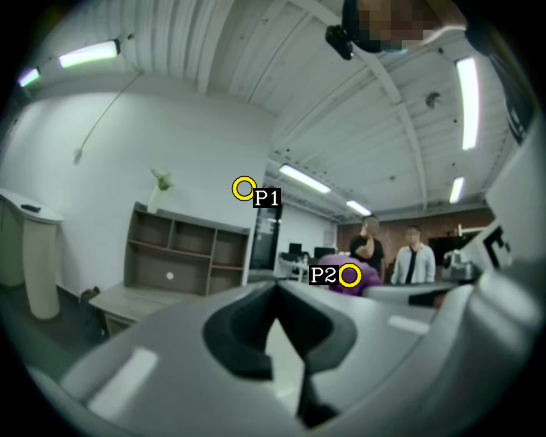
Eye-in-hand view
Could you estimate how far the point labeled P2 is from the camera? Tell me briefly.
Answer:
The camera is 147 millimetres from the point labeled P2.
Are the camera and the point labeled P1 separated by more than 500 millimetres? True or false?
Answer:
true
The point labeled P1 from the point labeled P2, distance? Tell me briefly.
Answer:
My estimate is 1129 millimetres.
